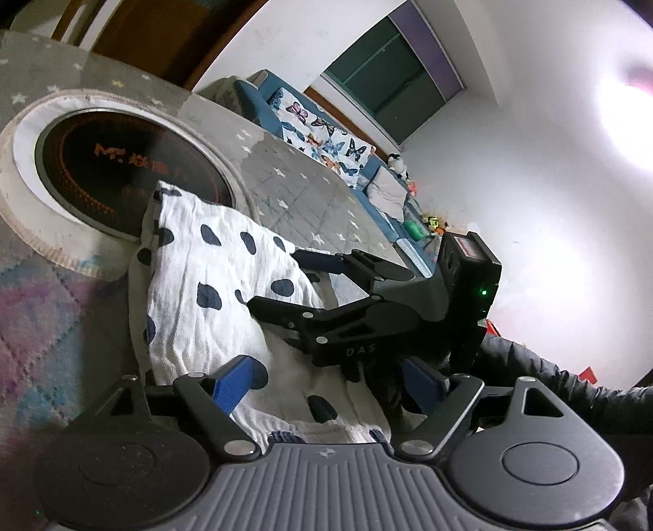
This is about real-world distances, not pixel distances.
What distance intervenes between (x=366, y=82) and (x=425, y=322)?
11.401 ft

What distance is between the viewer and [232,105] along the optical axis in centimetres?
149.7

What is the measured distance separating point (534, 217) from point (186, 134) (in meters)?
3.273

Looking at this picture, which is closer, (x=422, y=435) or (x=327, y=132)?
(x=422, y=435)

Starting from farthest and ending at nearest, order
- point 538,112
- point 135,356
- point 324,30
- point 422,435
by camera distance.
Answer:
point 538,112 → point 324,30 → point 135,356 → point 422,435

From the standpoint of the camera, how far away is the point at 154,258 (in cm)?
15.1

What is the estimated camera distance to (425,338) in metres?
0.218

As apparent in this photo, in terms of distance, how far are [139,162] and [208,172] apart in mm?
97

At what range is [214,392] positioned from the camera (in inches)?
3.85

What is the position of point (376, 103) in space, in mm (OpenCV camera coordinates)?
(567, -2168, 3073)

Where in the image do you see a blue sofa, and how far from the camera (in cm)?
[258, 107], 137.0 cm

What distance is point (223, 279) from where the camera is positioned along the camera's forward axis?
18.5 cm

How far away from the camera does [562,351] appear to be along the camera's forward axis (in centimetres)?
224.4

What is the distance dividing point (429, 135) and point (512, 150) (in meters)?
1.125

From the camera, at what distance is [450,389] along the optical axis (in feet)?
0.336

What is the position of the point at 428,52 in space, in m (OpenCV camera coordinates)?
(1.163, -2.737, 2.617)

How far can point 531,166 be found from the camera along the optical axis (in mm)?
2608

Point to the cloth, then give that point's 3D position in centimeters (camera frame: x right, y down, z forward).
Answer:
(204, 277), at (-7.3, -0.6, 16.8)

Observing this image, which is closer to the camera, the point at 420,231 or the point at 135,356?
the point at 135,356

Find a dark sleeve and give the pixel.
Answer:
(551,375)
